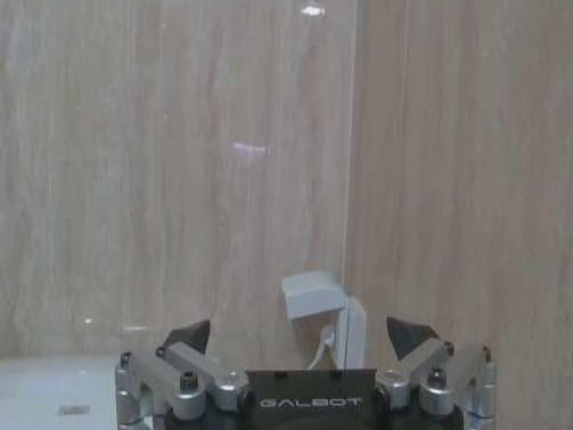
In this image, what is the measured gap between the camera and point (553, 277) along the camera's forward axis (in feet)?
0.972

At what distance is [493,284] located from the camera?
361 millimetres

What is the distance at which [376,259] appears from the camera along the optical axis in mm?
644

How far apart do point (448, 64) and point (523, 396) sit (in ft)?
0.959

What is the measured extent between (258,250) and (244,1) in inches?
15.11

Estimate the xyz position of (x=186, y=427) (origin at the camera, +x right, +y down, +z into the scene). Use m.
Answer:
(-0.034, 0.054, 0.123)

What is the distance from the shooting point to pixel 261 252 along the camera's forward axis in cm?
77.0

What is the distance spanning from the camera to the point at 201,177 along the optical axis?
2.439ft

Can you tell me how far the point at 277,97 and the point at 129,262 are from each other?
0.392 metres

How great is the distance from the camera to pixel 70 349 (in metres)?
0.727

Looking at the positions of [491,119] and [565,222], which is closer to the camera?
[565,222]

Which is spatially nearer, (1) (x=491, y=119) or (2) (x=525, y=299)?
(2) (x=525, y=299)

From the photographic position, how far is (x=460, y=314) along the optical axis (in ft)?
1.344

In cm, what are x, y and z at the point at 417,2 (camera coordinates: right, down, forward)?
(19.2, -23.4, 53.9)

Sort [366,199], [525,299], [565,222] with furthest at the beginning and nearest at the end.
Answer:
[366,199]
[525,299]
[565,222]

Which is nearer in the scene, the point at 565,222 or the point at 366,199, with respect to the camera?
the point at 565,222

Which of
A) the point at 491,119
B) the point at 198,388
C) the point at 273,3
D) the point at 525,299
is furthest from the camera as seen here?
the point at 273,3

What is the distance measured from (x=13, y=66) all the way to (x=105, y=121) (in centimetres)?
18.5

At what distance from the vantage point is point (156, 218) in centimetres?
73.5

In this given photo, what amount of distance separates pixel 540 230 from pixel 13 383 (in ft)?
2.379

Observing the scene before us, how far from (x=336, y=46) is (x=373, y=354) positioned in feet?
1.569

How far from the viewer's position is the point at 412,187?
530mm

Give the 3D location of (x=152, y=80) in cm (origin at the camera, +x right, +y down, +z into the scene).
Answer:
(-26.6, -19.9, 72.1)
